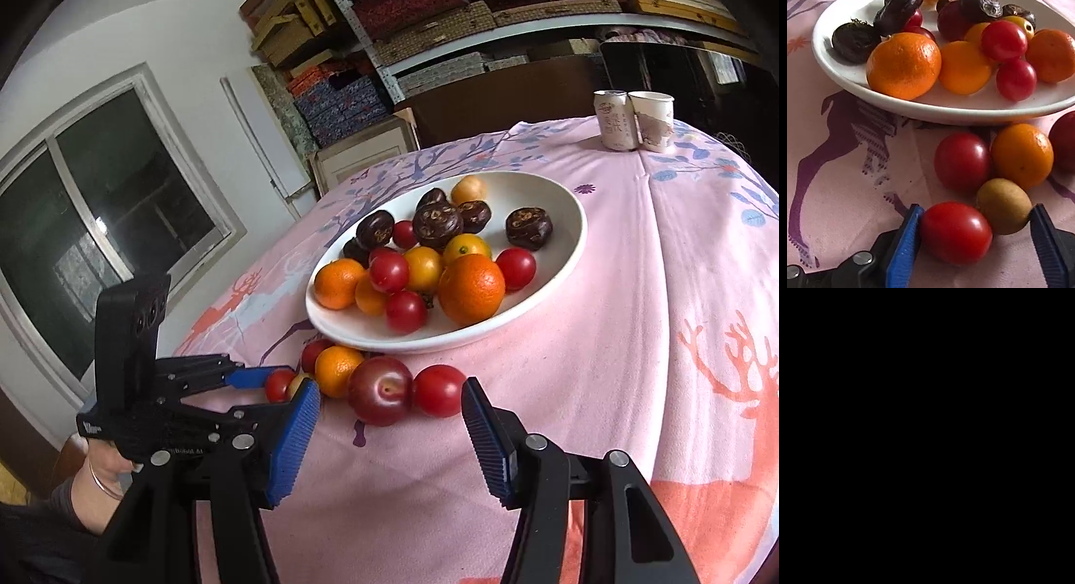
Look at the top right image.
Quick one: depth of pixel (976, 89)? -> Somewhere near 163mm.
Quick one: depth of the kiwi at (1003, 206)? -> Somewhere near 111mm.
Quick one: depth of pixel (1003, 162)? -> Somewhere near 127mm.
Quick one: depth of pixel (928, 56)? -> Somewhere near 139mm.
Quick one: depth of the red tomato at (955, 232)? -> Somewhere near 100mm.
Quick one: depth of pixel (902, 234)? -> Somewhere near 96mm.
